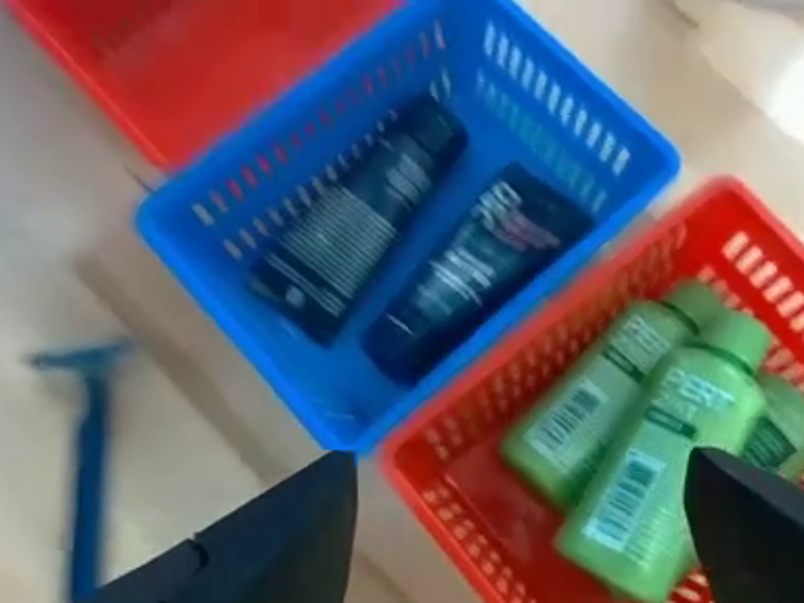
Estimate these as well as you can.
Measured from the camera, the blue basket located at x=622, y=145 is 241mm away.
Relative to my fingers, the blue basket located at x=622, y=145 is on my right.
